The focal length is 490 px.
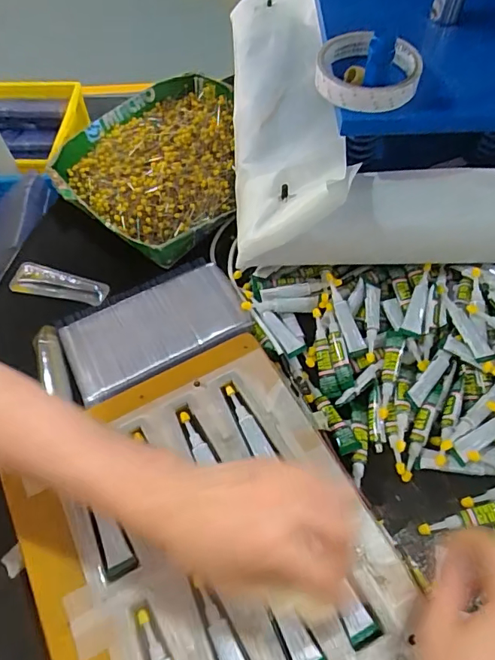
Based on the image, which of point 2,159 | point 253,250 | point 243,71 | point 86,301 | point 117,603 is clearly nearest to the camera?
point 117,603

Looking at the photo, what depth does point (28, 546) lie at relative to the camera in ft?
1.145

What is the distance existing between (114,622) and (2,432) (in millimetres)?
148

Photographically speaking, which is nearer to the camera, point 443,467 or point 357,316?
point 443,467

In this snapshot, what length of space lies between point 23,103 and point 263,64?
126.4 centimetres

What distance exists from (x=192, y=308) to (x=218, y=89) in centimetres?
33.4

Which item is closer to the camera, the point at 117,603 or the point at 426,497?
the point at 117,603

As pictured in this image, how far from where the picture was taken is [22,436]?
0.289m

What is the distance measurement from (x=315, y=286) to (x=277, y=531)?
0.890 ft

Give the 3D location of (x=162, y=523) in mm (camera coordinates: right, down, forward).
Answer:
(-48, 110, 280)

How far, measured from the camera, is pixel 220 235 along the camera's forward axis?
53.4cm

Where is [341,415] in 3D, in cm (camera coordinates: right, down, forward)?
(8.2, 7.5, 42.8)

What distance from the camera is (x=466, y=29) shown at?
0.482m

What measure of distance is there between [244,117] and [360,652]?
0.500 metres

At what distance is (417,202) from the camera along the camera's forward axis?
0.445 meters

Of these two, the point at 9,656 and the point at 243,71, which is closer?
the point at 9,656

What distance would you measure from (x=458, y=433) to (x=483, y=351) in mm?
78

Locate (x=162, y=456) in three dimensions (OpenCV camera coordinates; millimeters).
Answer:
(-53, 80, 310)

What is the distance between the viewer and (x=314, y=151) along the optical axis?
463 millimetres

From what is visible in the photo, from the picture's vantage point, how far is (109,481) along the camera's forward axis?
0.938 ft

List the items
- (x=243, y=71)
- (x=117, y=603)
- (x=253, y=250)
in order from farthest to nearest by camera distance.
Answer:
(x=243, y=71) → (x=253, y=250) → (x=117, y=603)

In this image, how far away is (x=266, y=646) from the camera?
317 mm

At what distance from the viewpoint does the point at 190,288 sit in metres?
0.487
